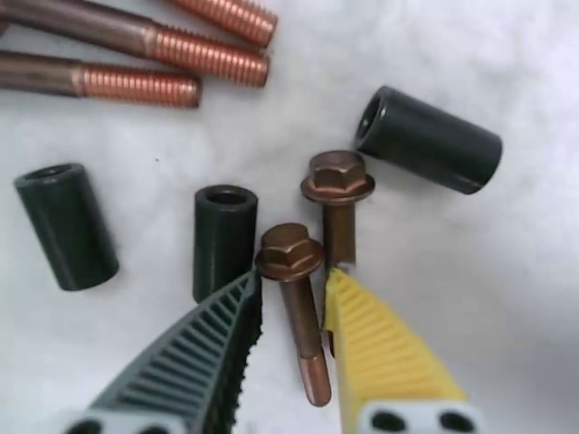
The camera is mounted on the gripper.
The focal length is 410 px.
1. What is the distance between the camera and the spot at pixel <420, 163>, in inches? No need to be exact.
4 in
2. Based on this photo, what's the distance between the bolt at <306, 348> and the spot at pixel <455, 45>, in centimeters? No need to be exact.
11 cm
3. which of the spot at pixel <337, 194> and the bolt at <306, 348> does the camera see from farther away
The bolt at <306, 348>
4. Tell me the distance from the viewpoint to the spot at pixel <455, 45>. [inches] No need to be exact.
4 in
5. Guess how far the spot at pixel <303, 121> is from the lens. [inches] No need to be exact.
5 in
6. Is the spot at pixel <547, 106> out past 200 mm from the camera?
No
